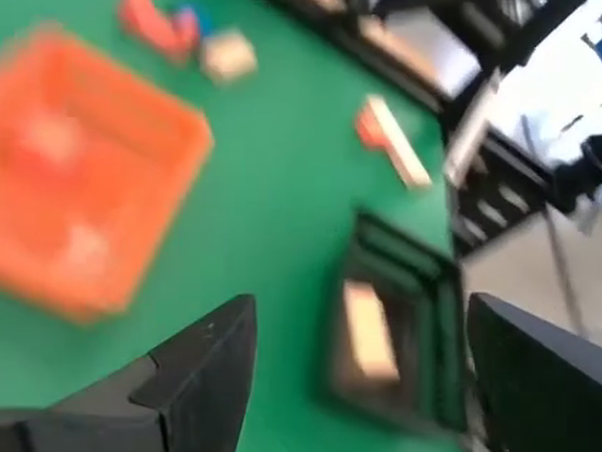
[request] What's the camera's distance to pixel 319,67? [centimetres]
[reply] 55.4 cm
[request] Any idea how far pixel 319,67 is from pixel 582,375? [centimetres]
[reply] 53.2 cm
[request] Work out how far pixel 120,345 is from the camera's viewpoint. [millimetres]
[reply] 263 mm
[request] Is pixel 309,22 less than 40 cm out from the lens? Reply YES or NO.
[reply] NO
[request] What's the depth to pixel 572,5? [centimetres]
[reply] 51.3 cm
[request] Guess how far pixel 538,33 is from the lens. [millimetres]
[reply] 543 mm
